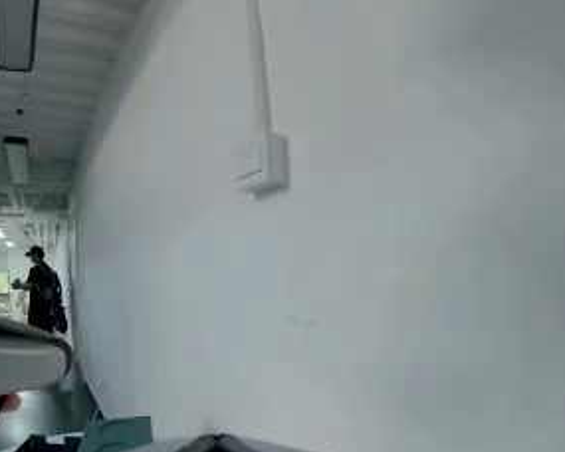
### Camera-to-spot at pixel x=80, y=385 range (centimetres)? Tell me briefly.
Depth: 228.9 cm.

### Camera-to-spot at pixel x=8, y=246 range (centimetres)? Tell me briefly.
Depth: 355.0 cm.

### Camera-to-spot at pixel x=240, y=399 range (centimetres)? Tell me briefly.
Depth: 53.7 cm.

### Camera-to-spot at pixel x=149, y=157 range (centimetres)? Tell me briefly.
Depth: 101.5 cm.

